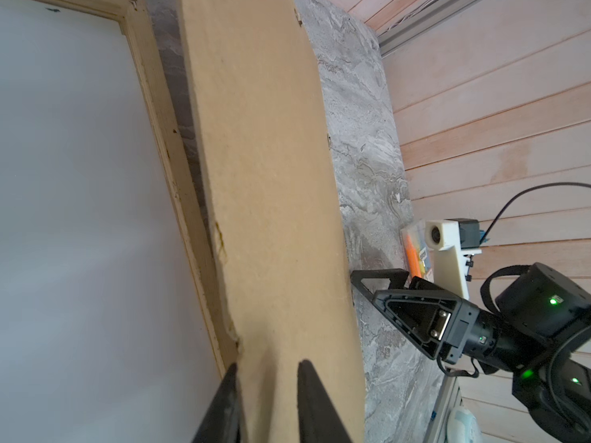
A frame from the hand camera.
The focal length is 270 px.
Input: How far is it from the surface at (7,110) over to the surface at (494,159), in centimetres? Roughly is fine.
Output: 70 centimetres
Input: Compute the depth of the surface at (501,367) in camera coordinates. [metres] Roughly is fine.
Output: 0.34 metres
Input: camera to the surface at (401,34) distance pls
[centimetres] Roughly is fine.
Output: 58 centimetres
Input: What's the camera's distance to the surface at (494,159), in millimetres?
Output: 569 millimetres
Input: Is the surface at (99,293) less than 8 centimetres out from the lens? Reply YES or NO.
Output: NO
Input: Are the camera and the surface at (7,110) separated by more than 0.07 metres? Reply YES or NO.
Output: YES
